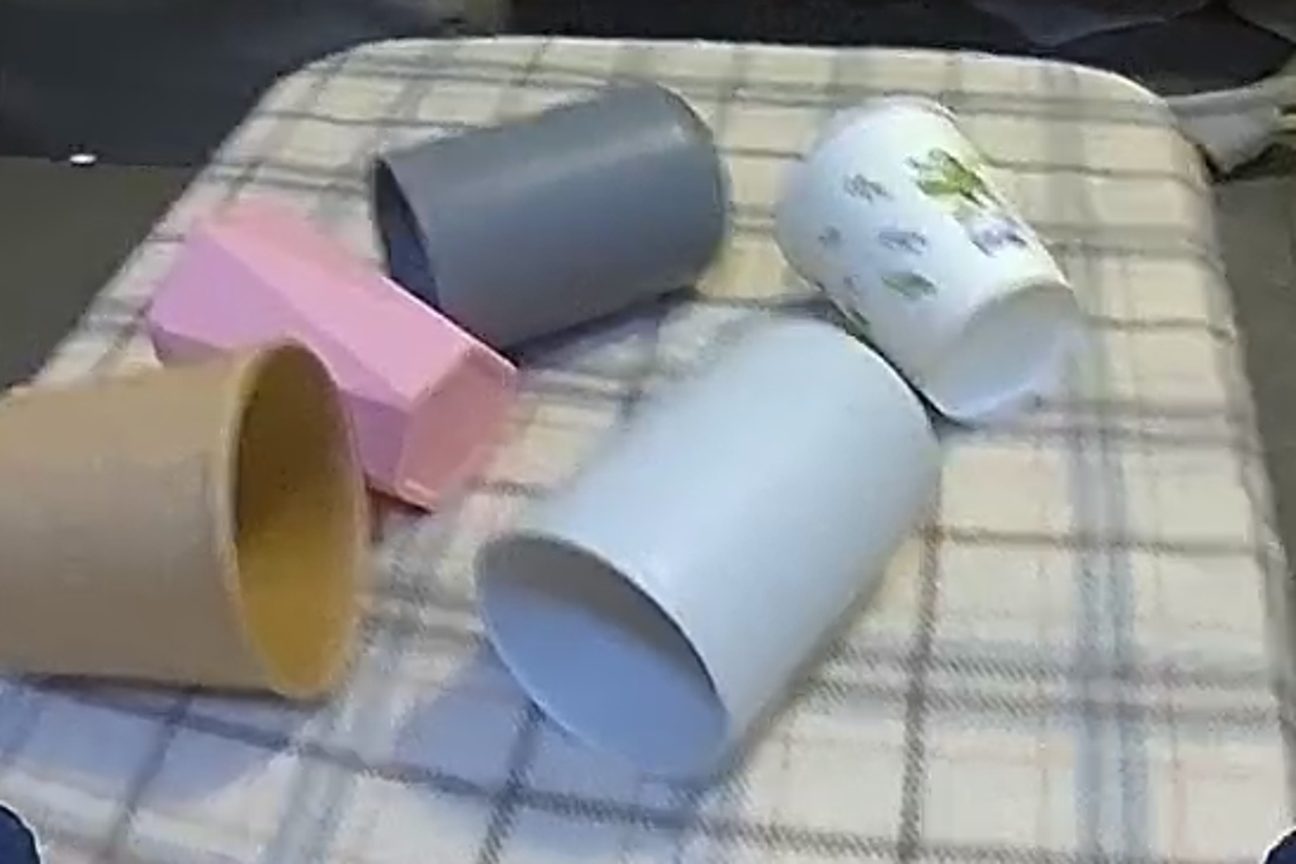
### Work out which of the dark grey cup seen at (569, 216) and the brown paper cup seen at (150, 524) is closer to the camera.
The brown paper cup is nearer.

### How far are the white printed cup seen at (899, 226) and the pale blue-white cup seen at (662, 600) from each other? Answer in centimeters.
Straight line: 16.8cm.

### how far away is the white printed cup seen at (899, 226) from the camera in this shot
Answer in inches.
About 16.4in from the camera.

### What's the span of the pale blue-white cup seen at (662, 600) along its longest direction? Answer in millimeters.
I'd say 117mm.

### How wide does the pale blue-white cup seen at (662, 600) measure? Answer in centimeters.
Around 6.7cm, I'd say.

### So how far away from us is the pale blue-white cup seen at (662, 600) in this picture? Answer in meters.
Maybe 0.291m.

